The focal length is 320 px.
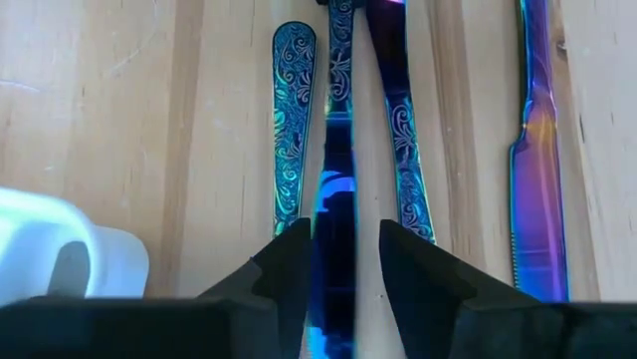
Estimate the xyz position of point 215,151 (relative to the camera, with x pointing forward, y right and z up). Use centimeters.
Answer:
(13.8, -4.3, 1.1)

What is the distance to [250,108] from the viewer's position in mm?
141

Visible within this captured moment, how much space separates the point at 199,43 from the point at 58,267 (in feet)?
0.36

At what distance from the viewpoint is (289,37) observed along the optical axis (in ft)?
0.46

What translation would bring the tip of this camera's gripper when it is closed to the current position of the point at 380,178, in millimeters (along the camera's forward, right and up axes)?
(25, 16, 19)

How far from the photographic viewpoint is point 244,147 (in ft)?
0.45

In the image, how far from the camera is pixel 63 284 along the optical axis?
0.408ft

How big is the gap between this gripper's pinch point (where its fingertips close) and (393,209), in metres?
0.03

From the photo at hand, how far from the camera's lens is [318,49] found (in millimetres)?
144

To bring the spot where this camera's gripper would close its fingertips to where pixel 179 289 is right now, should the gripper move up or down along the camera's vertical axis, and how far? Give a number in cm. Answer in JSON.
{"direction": "down", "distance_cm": 2.6}

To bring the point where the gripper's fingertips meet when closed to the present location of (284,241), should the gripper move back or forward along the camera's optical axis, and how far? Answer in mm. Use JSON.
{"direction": "back", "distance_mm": 25}

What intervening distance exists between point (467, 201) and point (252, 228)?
89 millimetres

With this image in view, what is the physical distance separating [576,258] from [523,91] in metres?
0.07

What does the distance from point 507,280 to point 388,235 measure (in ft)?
0.23

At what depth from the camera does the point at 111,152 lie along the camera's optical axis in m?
0.14

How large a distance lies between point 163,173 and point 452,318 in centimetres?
12.1

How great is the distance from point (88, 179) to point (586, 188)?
20.9 centimetres

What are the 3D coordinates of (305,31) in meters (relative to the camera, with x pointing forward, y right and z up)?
(0.140, -0.005, 0.063)

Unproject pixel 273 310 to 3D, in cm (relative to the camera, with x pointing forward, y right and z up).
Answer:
(5.3, -0.7, -2.2)

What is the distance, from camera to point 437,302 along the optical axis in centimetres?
6.6

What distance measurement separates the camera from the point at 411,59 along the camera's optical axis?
0.14 m

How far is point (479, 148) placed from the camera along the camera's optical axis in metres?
0.14
